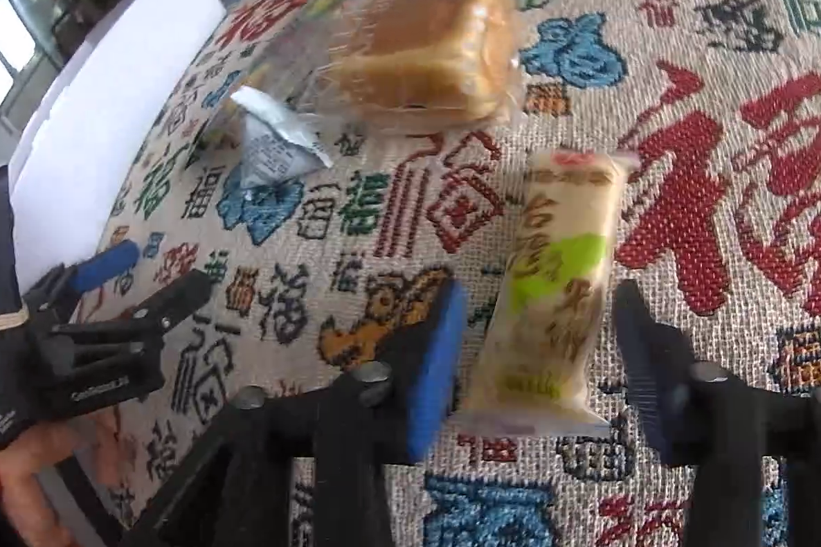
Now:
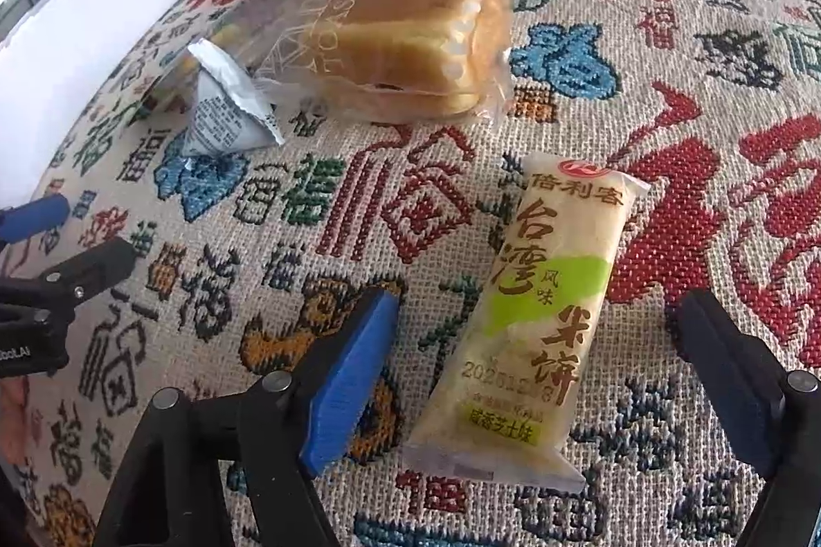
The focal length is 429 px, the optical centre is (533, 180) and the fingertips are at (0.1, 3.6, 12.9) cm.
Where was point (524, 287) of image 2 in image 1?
[534, 269]
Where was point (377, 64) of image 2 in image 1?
[402, 88]
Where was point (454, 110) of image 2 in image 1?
[478, 115]
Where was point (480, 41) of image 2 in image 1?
[491, 52]
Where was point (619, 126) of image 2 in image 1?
[626, 110]
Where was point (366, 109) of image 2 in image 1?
[400, 125]
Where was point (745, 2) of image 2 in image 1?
out of view
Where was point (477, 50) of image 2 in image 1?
[490, 60]
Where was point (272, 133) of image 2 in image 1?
[320, 158]
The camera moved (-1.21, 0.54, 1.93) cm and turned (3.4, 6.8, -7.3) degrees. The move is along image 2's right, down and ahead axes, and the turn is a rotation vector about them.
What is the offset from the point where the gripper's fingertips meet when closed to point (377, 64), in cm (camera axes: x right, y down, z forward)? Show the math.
Match in image 1: (402, 88)
Lens distortion: too large to triangulate
Depth by eye: about 13.7 cm
Right of the camera: about -5.4 cm
Down from the camera: about -4.0 cm
Offset = (right, down, depth) - fingertips = (-5.4, -4.0, 13.7) - (0.1, 3.6, 12.9) = (-5.5, -7.6, 0.8) cm
Between the fingers? no
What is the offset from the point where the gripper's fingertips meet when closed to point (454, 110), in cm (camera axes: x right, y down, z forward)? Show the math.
Match in image 1: (478, 115)
Lens distortion: small
Without the rotation = (478, 115) rotated by (-3.4, -6.8, 7.3) degrees = (433, 130)
Parallax in x = 433 - 454 = -21 px
Pixels from centre = 433 - 533 = -100 px
Depth = (focal length * move right - pixels from centre * move ahead) / parallax = (429 * (-1.21) - (-100) * 1.93) / (-21) = (-519.09 - (-193)) / (-21) = -326.09 / (-21) = 15.5 cm
Right of the camera = (x - centre x) * depth / focal length = (454 - 533) * 15.5 / 429 = -2.9 cm
Down from the camera = (y - centre y) * depth / focal length = (110 - 180) * 15.5 / 429 = -2.5 cm
Offset = (right, down, depth) - fingertips = (-2.9, -2.5, 15.5) - (0.1, 3.6, 12.9) = (-3.0, -6.1, 2.6) cm
Between the fingers? no
